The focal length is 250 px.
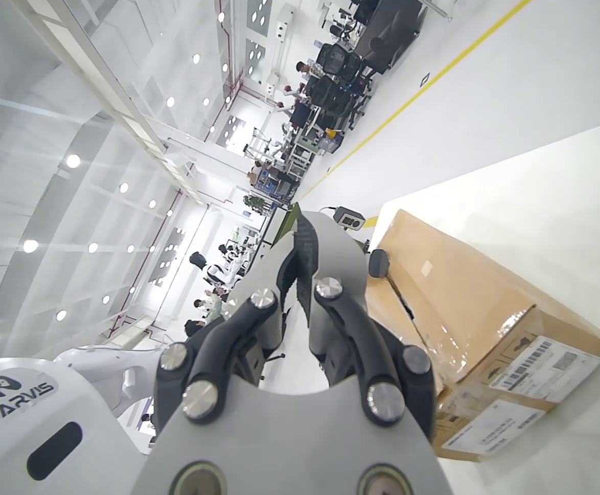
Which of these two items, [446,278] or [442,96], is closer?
[446,278]

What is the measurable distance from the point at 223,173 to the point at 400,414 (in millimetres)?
6771

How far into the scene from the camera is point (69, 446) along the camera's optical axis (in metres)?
0.23

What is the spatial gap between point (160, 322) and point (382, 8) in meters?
7.91

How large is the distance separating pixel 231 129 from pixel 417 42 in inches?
208.80

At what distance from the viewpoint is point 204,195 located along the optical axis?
6.92 metres

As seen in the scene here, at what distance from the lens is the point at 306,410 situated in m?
0.06

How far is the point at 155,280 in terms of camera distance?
21.963ft

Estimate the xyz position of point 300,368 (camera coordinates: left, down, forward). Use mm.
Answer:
(4, 1105, 2288)

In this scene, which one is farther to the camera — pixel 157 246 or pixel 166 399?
pixel 157 246

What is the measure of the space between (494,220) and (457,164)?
1231 millimetres

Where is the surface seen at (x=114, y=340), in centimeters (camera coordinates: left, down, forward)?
(473.7, 237.9, 615.2)

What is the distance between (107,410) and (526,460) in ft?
1.75

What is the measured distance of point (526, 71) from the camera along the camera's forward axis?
111.8cm

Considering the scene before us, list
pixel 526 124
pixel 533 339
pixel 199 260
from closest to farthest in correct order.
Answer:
pixel 533 339 < pixel 526 124 < pixel 199 260

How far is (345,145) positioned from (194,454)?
4.18 m

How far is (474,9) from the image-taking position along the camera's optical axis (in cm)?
176.9

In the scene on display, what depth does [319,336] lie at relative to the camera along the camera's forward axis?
92 mm

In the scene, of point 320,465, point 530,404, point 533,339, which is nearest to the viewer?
point 320,465

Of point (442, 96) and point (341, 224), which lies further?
point (442, 96)

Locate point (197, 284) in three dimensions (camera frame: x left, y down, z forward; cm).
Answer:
(280.0, 96.5, 663.8)

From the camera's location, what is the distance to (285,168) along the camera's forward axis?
5.68 metres

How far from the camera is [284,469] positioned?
0.05m
